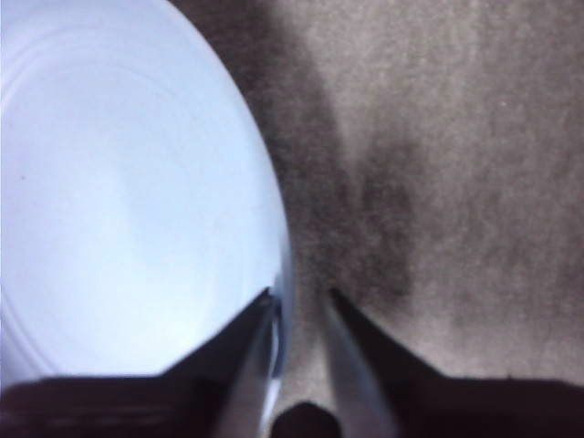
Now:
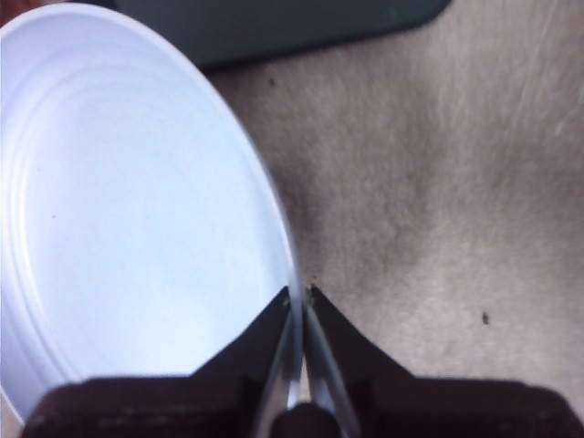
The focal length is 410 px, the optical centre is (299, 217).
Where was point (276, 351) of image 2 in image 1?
on the gripper
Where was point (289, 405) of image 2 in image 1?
moved
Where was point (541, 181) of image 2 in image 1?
out of view
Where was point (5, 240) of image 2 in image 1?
out of view
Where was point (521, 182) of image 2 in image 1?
out of view
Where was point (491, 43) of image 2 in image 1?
out of view
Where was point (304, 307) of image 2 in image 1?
on the gripper
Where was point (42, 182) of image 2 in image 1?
out of view
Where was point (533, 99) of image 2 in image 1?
out of view
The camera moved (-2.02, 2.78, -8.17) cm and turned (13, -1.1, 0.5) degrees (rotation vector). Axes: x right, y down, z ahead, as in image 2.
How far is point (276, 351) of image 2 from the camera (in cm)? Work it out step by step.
Match in image 1: it moves with the camera, so can't triangulate
Depth by eye ≈ 9.0 cm
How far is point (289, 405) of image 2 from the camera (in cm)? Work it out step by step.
Match in image 1: it moved, so can't triangulate
Depth by eye ≈ 11.6 cm
